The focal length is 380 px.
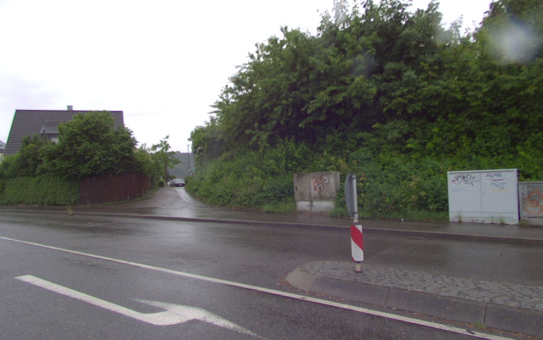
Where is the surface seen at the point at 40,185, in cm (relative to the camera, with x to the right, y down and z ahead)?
(-1436, 94, 2309)

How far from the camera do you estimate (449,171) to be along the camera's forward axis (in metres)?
13.3

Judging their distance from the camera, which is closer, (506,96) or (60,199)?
(506,96)

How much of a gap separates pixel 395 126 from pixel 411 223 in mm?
4684

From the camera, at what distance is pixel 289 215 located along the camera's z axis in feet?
49.0

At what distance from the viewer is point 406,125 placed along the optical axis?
49.3 ft

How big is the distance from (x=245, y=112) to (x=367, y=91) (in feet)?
20.3

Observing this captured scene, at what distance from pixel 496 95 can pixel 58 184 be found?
22.8 m

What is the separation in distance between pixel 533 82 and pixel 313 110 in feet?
25.5

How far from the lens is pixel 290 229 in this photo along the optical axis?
11.6 m

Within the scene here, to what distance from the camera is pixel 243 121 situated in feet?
65.5

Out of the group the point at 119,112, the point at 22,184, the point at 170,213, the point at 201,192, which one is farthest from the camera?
the point at 119,112

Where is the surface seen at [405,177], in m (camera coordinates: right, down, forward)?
(4.79, 0.27, 13.69)

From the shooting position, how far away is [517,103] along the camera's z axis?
13.7 meters

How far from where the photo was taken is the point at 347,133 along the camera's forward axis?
1674 cm

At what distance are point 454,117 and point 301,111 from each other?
6.58 metres

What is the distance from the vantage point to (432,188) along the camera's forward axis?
12.5 metres

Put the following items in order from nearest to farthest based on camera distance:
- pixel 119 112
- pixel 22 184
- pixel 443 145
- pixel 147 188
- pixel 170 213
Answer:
pixel 443 145, pixel 170 213, pixel 22 184, pixel 147 188, pixel 119 112

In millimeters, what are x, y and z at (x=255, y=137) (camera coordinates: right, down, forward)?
(-864, -1680, 19803)

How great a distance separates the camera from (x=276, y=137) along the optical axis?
20328mm

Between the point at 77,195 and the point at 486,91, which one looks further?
the point at 77,195

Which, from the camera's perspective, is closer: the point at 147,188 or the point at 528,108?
the point at 528,108

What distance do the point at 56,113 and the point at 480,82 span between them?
3927cm
